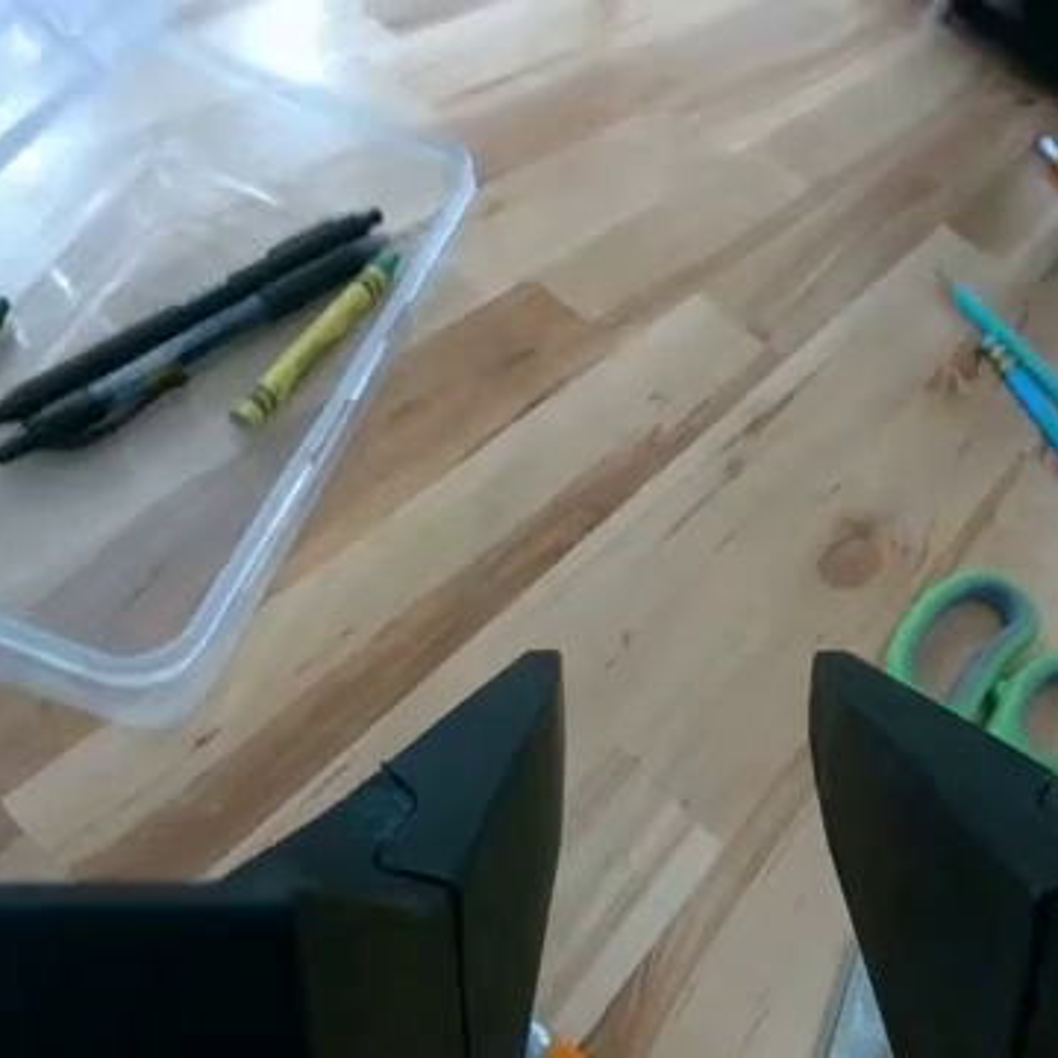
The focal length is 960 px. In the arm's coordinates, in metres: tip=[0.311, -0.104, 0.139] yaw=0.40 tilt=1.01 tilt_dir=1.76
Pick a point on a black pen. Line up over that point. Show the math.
Black pen: pixel (333, 233)
Going straight down, the gripper lands at: (466, 962)
Gap right in the image ≈ -0.069 m
Gap up in the image ≈ 0.220 m
Image right, in the arm's axes = (cos(yaw), sin(yaw)) = (cos(0.40), sin(0.40)) = (0.921, 0.389)
Image up, in the arm's axes = (-sin(yaw), cos(yaw)) = (-0.389, 0.921)
Move = gap right × image right + gap up × image up = -0.069 × (0.921, 0.389) + 0.220 × (-0.389, 0.921) = (-0.149, 0.176) m
New position = tip + move = (0.311, -0.104) + (-0.149, 0.176) = (0.162, 0.072) m
Distance to move = √((-0.149)² + 0.176²) = 0.231 m
Lined up before the move (within 0.02 m)? 0.231 ≥ 0.02, so no
